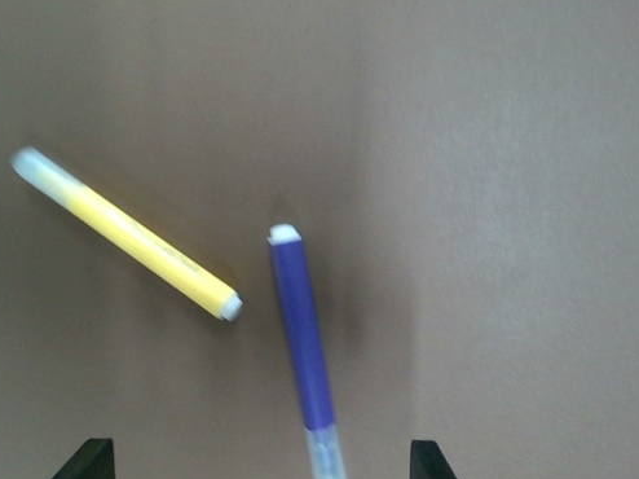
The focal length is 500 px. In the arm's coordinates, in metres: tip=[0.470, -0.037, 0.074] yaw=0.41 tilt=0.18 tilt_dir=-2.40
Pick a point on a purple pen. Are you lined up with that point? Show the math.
Purple pen: pixel (303, 350)
Spot straight below the gripper: (300, 369)
Offset right in the image ≈ 0.002 m
Offset up in the image ≈ 0.009 m
Image right, in the arm's axes = (cos(yaw), sin(yaw)) = (cos(0.41), sin(0.41)) = (0.917, 0.399)
Image up, in the arm's axes = (-sin(yaw), cos(yaw)) = (-0.399, 0.917)
Move = offset right × image right + offset up × image up = 0.002 × (0.917, 0.399) + 0.009 × (-0.399, 0.917) = (-0.002, 0.009) m
New position = tip + move = (0.470, -0.037) + (-0.002, 0.009) = (0.468, -0.028) m
Length of the move = √((-0.002)² + 0.009²) = 0.009 m
Lined up (within 0.02 m)? 0.009 < 0.02, so yes
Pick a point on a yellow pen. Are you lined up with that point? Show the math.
Yellow pen: pixel (127, 233)
Spot straight below the gripper: (300, 369)
Offset right in the image ≈ -0.083 m
Offset up in the image ≈ 0.065 m
Image right, in the arm's axes = (cos(yaw), sin(yaw)) = (cos(0.41), sin(0.41)) = (0.917, 0.399)
Image up, in the arm's axes = (-sin(yaw), cos(yaw)) = (-0.399, 0.917)
Move = offset right × image right + offset up × image up = -0.083 × (0.917, 0.399) + 0.065 × (-0.399, 0.917) = (-0.102, 0.026) m
New position = tip + move = (0.470, -0.037) + (-0.102, 0.026) = (0.368, -0.011) m
Length of the move = √((-0.102)² + 0.026²) = 0.105 m
Lined up (within 0.02 m)? 0.105 ≥ 0.02, so no
